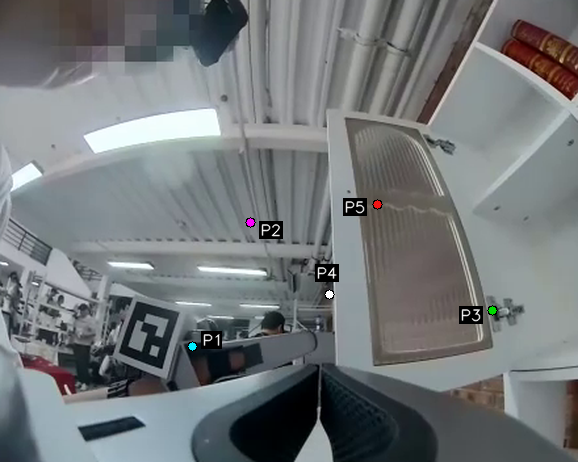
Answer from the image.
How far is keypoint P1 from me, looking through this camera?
Somewhere near 15.2 cm.

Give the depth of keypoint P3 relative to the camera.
About 20.2 cm.

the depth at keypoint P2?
Roughly 277.9 cm.

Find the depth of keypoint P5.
It's roughly 32.7 cm from the lens.

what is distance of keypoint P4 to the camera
Roughly 314.8 cm from the viewpoint.

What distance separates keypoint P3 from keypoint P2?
Best guess: 272.7 cm.

